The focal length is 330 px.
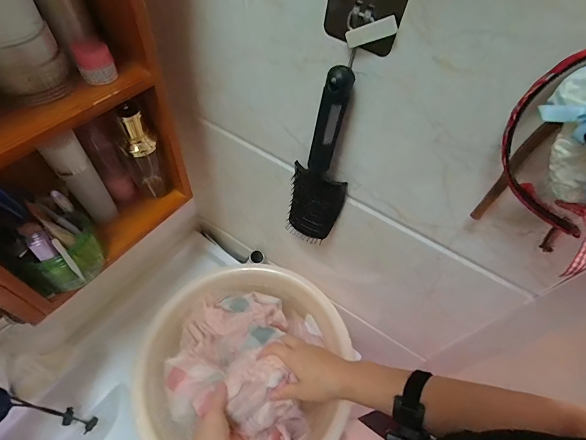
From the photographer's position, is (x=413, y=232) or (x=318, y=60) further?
(x=413, y=232)

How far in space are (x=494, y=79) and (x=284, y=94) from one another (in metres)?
0.208

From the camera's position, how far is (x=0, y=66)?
0.280 metres

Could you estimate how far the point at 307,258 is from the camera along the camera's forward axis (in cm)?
63.6

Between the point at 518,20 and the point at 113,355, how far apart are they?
797mm

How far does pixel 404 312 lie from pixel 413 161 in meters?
0.309

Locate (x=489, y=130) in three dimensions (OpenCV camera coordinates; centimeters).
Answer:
(16.6, -7.5, 28.1)

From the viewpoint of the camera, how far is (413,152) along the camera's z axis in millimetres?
337

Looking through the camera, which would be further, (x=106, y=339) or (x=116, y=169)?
(x=106, y=339)

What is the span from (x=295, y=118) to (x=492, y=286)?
12.19 inches

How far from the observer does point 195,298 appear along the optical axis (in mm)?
628

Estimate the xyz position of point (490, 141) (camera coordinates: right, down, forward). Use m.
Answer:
(0.169, -0.068, 0.285)

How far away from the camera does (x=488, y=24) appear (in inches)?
9.30

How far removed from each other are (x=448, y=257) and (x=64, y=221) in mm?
448

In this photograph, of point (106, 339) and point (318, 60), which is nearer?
point (318, 60)

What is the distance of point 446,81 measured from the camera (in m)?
0.275

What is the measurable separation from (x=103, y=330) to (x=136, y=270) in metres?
0.130

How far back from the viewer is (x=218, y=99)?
455 millimetres

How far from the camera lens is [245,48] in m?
0.365

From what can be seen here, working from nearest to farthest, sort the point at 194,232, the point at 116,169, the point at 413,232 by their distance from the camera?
the point at 413,232 < the point at 116,169 < the point at 194,232

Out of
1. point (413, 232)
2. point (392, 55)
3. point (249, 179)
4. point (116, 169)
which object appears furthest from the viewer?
point (249, 179)

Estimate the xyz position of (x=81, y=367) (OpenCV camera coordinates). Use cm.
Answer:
(-39.6, 27.5, 62.1)

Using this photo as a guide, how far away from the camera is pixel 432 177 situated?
0.343 meters
